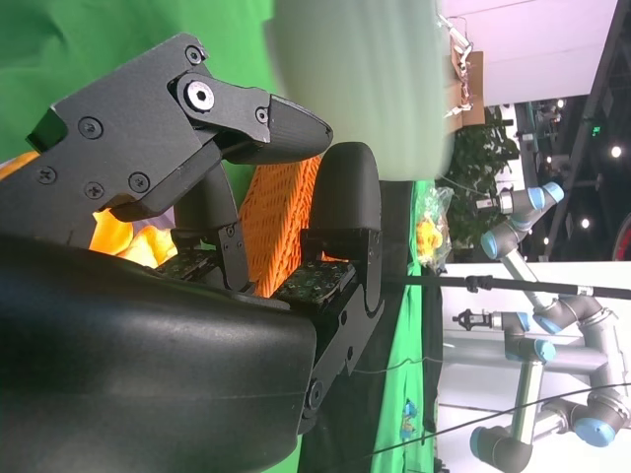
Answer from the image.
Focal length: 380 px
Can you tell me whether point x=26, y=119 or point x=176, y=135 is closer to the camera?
point x=176, y=135
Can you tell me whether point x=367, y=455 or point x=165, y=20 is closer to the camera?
point x=165, y=20
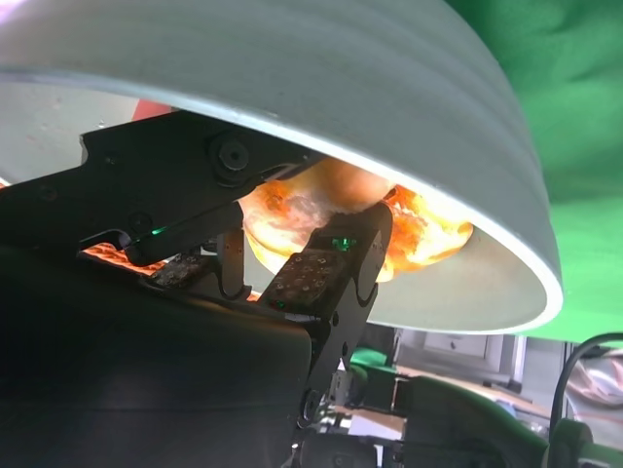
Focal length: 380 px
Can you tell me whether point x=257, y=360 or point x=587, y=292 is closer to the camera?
point x=257, y=360
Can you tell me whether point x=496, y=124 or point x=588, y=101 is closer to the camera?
point x=496, y=124
